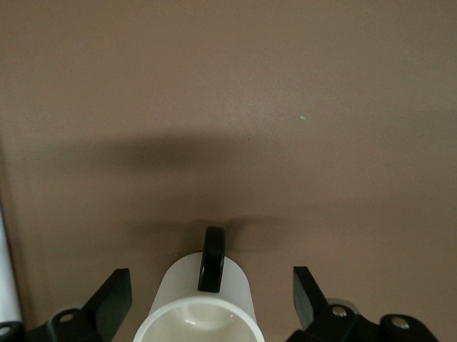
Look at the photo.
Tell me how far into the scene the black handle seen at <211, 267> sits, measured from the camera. 20.3 centimeters
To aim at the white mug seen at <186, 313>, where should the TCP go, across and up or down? 3.2 centimeters to the left, 9.3 centimeters down
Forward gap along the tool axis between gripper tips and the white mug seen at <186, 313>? 9.9 centimeters
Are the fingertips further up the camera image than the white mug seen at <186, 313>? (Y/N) Y
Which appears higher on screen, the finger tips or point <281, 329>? the finger tips
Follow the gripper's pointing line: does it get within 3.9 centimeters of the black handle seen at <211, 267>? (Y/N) Y
